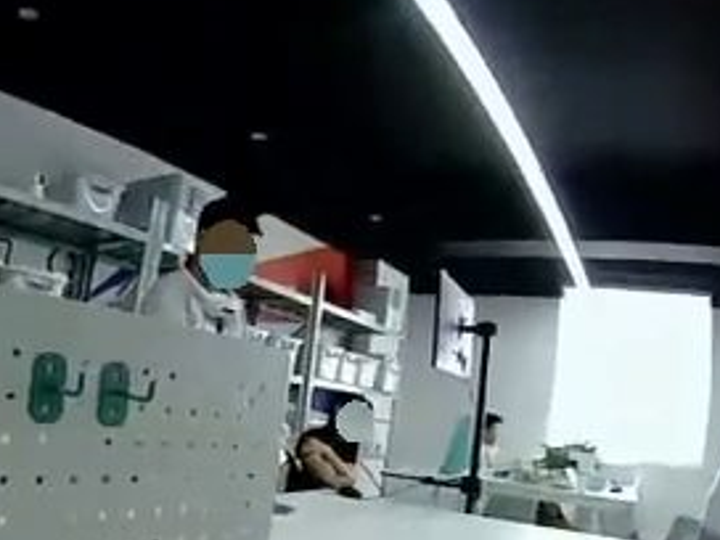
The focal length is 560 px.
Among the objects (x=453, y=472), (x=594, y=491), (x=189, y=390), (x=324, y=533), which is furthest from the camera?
(x=594, y=491)

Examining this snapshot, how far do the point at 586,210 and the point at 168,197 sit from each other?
3.333 metres

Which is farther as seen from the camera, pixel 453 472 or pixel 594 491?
pixel 594 491

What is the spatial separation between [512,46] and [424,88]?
61.7cm

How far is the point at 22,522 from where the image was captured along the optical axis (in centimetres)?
27.1

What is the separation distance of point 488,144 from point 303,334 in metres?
1.951

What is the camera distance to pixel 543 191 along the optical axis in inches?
138.99

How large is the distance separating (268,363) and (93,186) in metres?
2.452

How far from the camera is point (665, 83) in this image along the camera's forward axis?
2749mm

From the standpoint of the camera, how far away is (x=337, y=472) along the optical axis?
7.503ft

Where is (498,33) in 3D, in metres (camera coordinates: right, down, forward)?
(0.727, -1.252, 2.674)

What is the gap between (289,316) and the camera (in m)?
4.281

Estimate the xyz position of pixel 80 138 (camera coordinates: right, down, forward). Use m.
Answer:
(-1.583, -0.845, 2.957)

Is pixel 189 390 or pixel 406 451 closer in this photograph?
pixel 189 390

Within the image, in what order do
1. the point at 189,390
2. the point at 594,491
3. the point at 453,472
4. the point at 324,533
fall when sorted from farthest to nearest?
the point at 594,491, the point at 453,472, the point at 324,533, the point at 189,390

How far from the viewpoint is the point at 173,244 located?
2899 mm

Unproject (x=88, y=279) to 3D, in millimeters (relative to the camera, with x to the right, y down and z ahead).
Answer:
(-1533, 0, 2950)

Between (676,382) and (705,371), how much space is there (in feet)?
1.125

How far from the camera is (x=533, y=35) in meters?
2.642

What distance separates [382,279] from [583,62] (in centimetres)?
301.6

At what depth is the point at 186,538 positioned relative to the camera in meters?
0.386

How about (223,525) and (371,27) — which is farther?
(371,27)

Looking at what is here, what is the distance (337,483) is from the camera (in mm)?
2238
